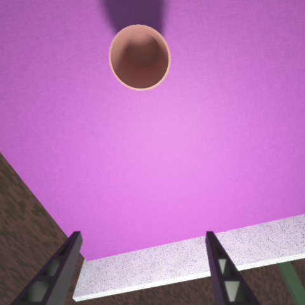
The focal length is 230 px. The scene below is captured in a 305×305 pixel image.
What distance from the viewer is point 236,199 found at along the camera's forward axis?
593mm

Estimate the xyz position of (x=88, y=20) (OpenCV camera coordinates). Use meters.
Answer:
(-0.108, -0.223, 0.398)

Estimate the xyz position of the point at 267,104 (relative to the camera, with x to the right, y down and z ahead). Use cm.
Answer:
(23.4, -9.7, 46.1)

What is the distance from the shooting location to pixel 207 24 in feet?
1.291

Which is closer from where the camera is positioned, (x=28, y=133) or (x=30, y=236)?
(x=28, y=133)

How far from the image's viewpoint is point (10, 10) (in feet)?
1.296

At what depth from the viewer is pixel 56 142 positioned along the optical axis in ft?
1.711

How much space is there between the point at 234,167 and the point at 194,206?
0.152 meters

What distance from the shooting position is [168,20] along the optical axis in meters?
0.392

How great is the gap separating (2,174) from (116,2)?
169.9 centimetres

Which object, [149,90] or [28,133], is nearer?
[149,90]

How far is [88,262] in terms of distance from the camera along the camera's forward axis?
73.3 cm

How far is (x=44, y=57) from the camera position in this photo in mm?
431

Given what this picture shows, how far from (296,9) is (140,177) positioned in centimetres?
44.4

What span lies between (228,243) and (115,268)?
33.1 centimetres

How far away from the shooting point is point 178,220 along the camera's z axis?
0.637 m

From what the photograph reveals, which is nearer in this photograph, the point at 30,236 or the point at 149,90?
the point at 149,90
